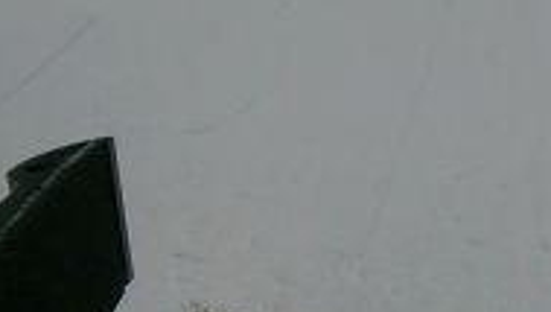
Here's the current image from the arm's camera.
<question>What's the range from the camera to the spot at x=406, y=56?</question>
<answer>30.2cm</answer>
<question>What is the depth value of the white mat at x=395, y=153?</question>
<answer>25.0cm</answer>
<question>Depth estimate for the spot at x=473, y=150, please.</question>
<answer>24.3cm</answer>
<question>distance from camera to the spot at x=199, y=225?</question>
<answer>23.8cm</answer>
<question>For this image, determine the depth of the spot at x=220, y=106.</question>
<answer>29.5cm</answer>
